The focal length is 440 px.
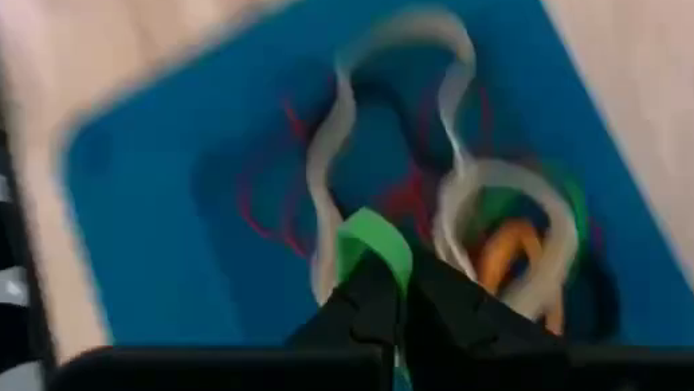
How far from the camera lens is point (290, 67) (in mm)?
189

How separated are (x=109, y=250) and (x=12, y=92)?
0.576 ft

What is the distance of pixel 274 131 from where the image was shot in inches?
8.58

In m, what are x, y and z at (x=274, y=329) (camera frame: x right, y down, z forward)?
(-0.036, 0.066, 0.216)

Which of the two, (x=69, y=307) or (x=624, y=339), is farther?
(x=69, y=307)

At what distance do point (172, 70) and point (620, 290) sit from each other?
0.638 ft

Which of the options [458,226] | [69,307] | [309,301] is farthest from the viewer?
[69,307]

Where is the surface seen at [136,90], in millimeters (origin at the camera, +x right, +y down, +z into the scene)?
(-82, -41, 167)

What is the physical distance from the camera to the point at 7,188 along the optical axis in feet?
0.89

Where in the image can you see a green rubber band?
(369, 245)

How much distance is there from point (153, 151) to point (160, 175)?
0.02 metres

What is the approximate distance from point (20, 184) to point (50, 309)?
8.0 centimetres

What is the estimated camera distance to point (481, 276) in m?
0.15

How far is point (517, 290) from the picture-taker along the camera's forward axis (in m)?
0.15

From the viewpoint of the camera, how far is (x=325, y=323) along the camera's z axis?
64 mm

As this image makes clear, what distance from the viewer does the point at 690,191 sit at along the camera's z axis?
16.6cm

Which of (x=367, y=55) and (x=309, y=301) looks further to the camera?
(x=309, y=301)

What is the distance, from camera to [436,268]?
85 mm
